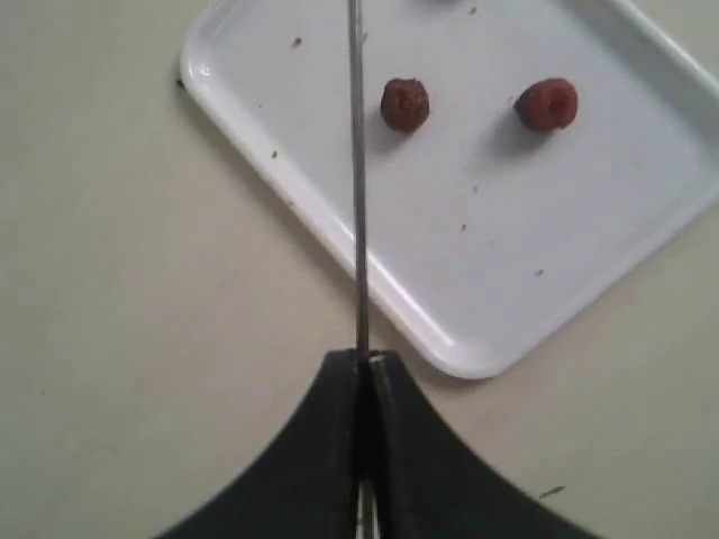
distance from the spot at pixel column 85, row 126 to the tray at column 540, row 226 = 28 centimeters
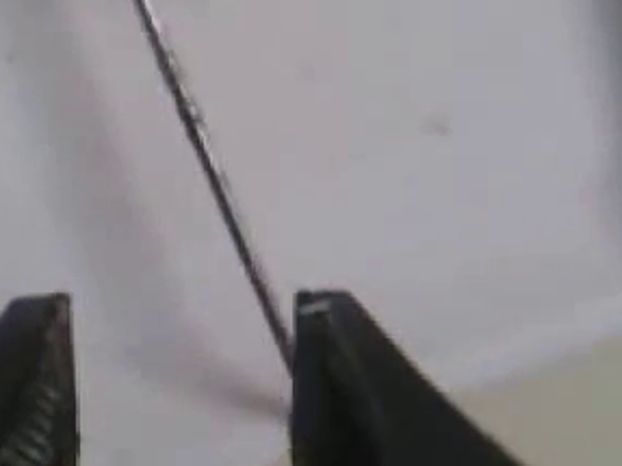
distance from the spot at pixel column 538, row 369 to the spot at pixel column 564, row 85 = 4 centimeters
